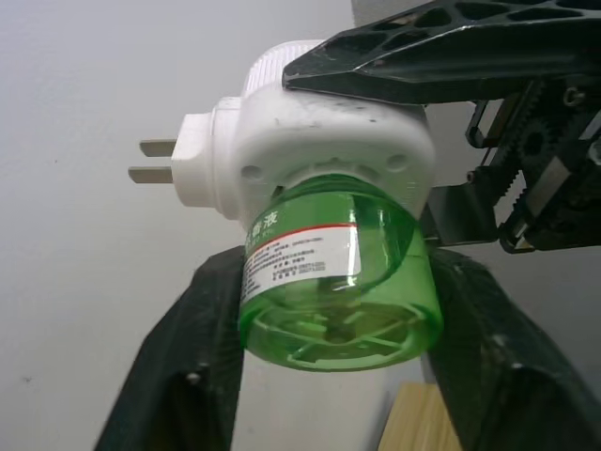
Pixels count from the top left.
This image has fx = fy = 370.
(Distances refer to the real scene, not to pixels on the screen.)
- point (440, 59) distance from point (319, 225): 4.4 centimetres
- sensor-to-point (466, 312) distance: 6.4 centimetres
- point (351, 166) to point (499, 120) dist: 6.3 centimetres
- distance camera to point (351, 166): 8.3 centimetres
- 3D distance between point (588, 225) and point (242, 138): 9.7 centimetres
- point (440, 59) depth estimate: 7.7 centimetres
- point (242, 138) depth: 8.1 centimetres
- range to point (499, 120): 11.4 centimetres
